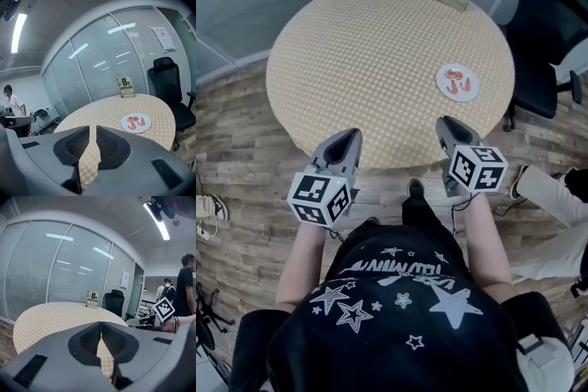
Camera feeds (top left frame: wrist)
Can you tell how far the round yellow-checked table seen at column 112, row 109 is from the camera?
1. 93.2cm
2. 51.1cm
2
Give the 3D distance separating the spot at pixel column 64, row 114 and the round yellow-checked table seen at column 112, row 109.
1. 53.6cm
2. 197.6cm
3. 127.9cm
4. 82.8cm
2
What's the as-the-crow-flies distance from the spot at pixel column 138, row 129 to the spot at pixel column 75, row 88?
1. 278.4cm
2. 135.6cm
2
